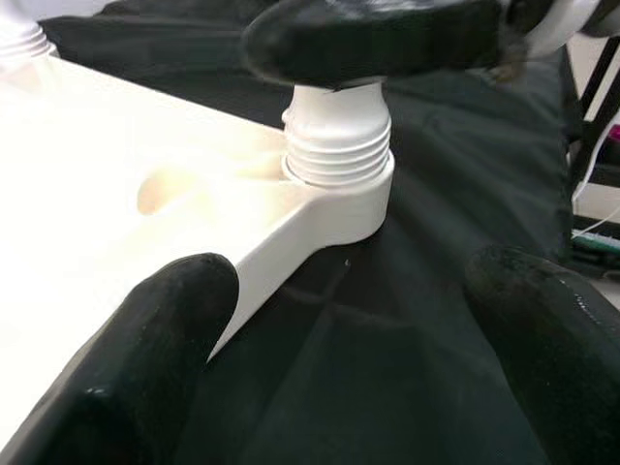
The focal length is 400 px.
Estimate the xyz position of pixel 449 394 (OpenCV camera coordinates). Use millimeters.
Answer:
(52, 62, 150)

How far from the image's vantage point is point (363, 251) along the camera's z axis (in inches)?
8.12

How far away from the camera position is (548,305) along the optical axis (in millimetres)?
70

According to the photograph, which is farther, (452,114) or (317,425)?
(452,114)

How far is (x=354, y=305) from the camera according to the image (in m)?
0.182

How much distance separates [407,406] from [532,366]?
8.7cm

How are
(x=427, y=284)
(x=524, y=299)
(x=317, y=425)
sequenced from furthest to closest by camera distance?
(x=427, y=284) > (x=317, y=425) > (x=524, y=299)

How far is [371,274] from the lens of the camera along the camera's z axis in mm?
195

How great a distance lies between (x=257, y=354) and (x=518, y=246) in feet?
0.470

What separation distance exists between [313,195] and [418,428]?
0.334 ft

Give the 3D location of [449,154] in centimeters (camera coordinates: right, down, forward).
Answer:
(9.4, -5.3, 27.0)

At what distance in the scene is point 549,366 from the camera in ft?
0.225

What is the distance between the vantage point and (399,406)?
0.491 feet

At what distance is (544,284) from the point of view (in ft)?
0.240

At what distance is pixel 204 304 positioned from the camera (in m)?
0.081

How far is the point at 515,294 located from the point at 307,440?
3.84 inches

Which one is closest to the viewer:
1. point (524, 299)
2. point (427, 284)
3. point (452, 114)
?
point (524, 299)

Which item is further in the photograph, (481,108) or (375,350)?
(481,108)

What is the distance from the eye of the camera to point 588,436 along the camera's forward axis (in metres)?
0.061

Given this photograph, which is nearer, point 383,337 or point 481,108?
point 383,337

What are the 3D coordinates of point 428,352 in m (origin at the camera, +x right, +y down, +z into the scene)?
(0.048, 0.050, 0.164)

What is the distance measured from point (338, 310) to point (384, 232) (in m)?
0.056

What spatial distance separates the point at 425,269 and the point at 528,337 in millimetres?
122
